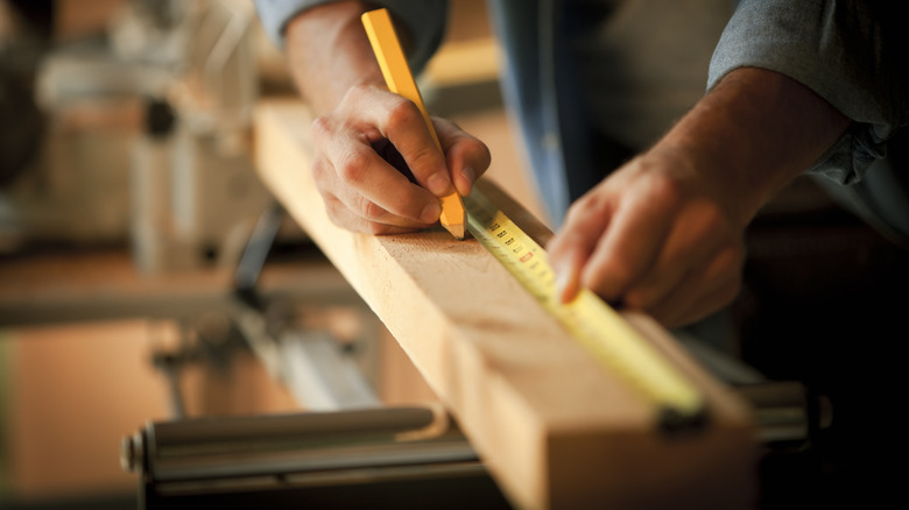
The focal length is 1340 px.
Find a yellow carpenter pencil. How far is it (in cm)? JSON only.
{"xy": [411, 93], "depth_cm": 79.0}
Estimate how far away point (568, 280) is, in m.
0.64
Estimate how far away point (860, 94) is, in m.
0.71
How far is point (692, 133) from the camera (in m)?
0.66
